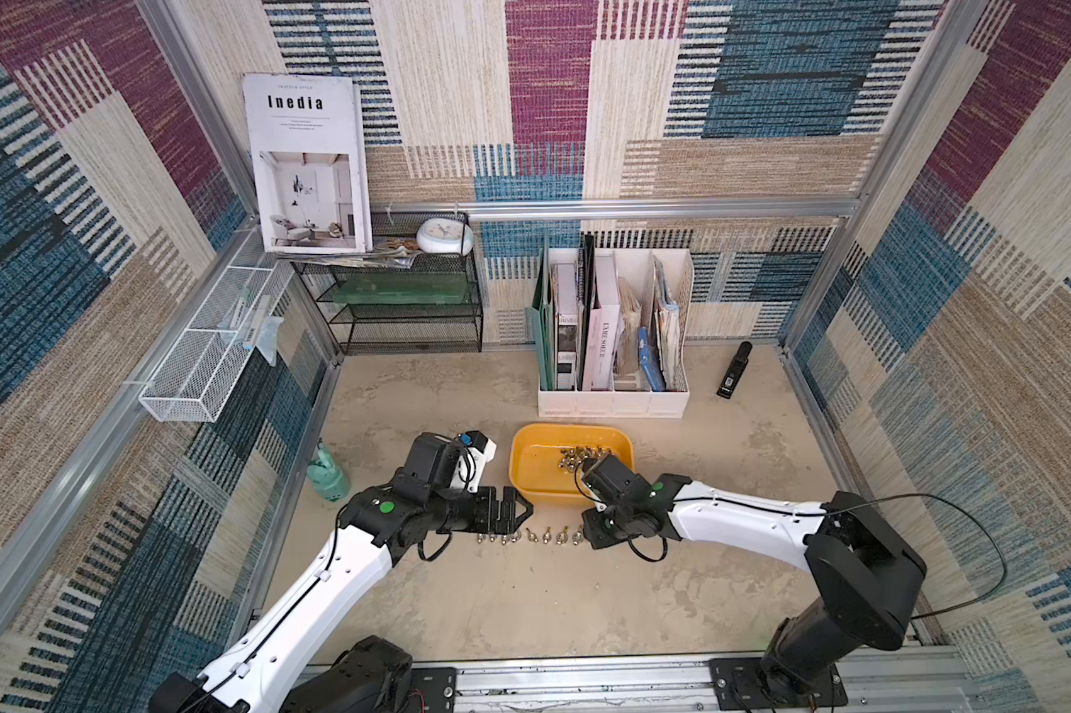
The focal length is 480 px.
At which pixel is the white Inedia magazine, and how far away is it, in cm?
(309, 150), 78.3 cm
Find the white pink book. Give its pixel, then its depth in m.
(601, 347), 1.015 m
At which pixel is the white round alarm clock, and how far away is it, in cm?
(436, 235), 90.9 cm
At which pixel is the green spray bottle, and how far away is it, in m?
(333, 483), 0.928 m
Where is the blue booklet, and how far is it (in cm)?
(650, 365), 98.8 cm
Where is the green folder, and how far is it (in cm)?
(542, 306), 85.6 cm
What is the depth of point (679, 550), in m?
0.898
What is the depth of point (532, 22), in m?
0.728
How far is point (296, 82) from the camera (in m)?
0.751
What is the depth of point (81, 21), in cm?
59.7
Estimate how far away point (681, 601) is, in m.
0.841
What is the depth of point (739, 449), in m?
1.053
